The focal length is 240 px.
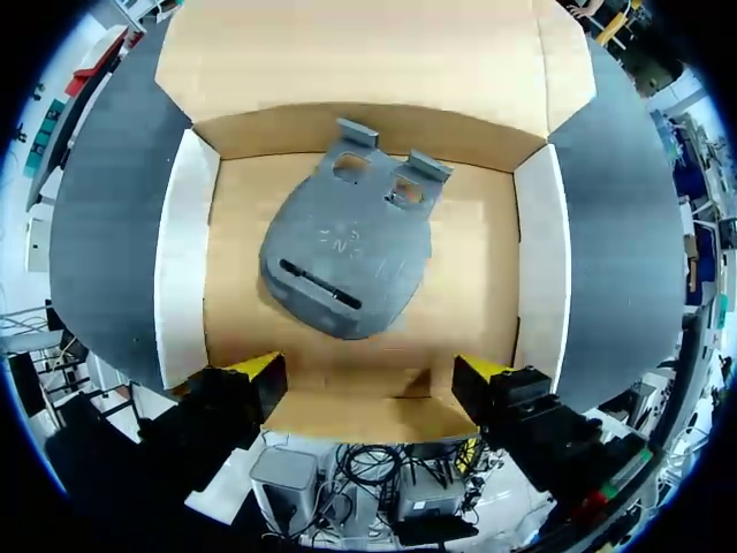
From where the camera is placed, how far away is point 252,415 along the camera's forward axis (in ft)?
0.216

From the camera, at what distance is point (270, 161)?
0.125 meters

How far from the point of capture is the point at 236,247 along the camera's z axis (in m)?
0.124

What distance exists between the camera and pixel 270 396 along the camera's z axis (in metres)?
0.086

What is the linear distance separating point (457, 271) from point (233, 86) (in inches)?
6.04

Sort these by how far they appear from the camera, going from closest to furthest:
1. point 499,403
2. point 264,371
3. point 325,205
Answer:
point 499,403
point 264,371
point 325,205

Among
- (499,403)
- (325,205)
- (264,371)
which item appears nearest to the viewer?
(499,403)

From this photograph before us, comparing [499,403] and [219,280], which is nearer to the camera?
[499,403]

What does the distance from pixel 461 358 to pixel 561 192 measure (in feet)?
0.314

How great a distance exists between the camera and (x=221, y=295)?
12.4cm

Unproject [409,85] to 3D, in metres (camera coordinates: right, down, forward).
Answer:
(0.017, -0.082, 0.084)

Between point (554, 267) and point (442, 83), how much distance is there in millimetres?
100

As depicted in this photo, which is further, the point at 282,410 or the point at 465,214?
the point at 465,214

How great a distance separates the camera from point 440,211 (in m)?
0.125

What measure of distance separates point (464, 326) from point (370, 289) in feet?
0.193

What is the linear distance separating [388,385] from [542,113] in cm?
17.0

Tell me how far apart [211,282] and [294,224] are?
0.069 m

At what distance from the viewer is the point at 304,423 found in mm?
94

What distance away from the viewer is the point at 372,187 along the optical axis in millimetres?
108

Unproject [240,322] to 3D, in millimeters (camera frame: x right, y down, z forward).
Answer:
(-75, 29, 123)

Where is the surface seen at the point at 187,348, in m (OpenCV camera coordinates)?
(-0.108, 0.046, 0.108)

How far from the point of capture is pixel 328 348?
0.123 m

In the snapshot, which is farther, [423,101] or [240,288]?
[240,288]
